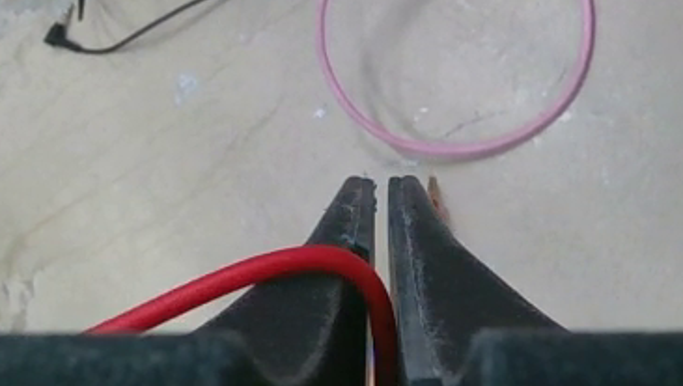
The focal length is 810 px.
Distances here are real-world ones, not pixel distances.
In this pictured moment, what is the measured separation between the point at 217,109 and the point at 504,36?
15.5cm

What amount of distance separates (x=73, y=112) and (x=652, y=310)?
327mm

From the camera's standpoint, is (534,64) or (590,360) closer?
(590,360)

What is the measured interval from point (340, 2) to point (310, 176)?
8.8 centimetres

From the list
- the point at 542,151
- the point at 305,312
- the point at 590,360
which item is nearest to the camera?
the point at 590,360

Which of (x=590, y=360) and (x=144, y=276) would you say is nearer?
(x=590, y=360)

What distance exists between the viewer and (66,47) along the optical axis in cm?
47.9

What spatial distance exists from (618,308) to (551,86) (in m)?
0.096

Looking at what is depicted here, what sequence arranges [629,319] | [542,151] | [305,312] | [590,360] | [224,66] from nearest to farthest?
[590,360] < [305,312] < [629,319] < [542,151] < [224,66]

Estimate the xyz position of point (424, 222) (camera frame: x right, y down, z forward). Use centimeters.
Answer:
(1.2, 0.4, 11.6)

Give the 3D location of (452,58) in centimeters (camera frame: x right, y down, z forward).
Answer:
(5.1, -6.2, 36.7)

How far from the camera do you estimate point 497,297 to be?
0.091 meters

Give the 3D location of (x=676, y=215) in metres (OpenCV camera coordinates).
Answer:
(0.133, 0.009, 0.315)

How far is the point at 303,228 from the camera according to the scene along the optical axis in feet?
1.281

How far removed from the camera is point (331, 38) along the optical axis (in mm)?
398

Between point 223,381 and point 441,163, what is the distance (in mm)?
330

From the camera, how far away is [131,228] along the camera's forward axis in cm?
43.8

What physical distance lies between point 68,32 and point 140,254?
0.146 m

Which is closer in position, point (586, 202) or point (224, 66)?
point (586, 202)

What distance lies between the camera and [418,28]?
0.377 m

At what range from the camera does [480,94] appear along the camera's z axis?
1.176 feet

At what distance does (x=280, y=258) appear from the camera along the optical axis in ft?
0.337

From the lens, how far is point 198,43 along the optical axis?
435mm
